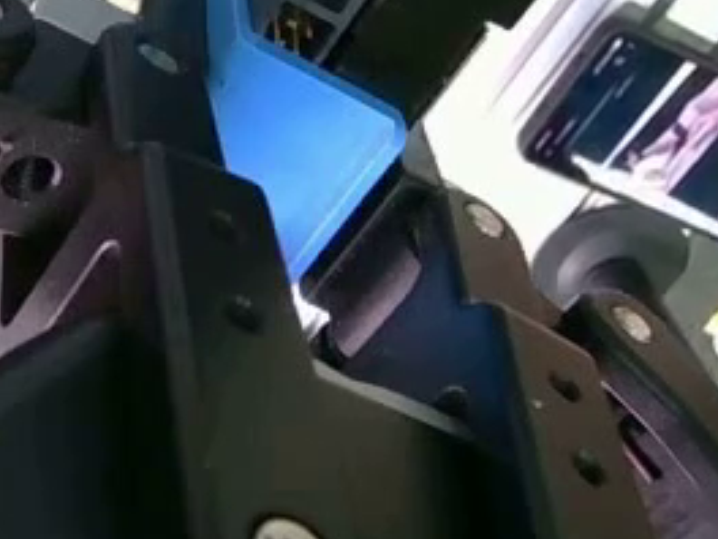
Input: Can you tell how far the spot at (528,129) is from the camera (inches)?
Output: Roughly 20.1 inches from the viewpoint.
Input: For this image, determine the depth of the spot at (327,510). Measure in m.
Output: Close to 0.073 meters.
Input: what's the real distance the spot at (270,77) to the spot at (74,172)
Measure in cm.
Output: About 2.8 centimeters apart.
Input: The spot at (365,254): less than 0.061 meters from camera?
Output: Nope
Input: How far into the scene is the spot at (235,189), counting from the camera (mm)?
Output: It's 96 millimeters away.
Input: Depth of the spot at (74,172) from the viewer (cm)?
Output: I'd say 10.8 centimeters.
